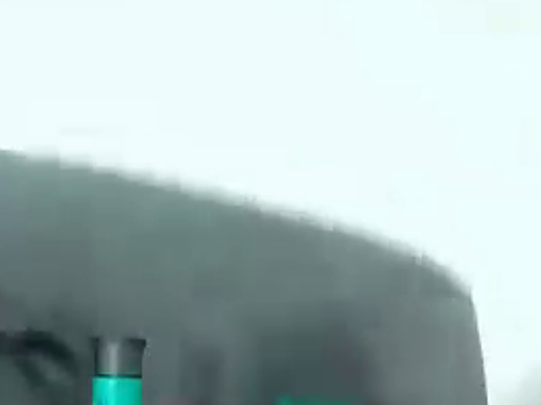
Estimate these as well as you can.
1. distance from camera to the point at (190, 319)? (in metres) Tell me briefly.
0.251 meters.
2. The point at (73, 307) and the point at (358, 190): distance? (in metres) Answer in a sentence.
I'd say 0.226 meters.
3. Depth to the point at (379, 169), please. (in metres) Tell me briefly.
0.324 meters, roughly.
